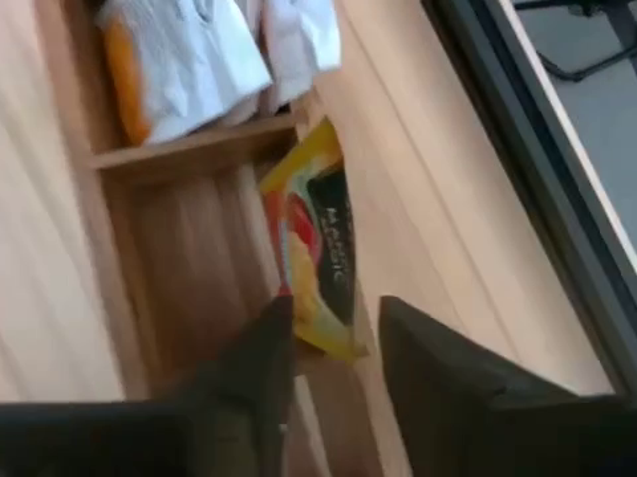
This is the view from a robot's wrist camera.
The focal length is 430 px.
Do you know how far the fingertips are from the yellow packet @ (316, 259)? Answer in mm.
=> 20 mm.
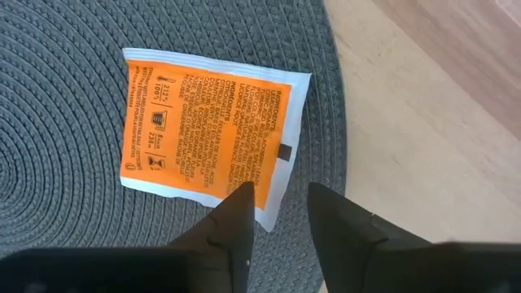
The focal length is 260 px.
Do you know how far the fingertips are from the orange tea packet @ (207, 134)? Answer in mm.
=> 41 mm.
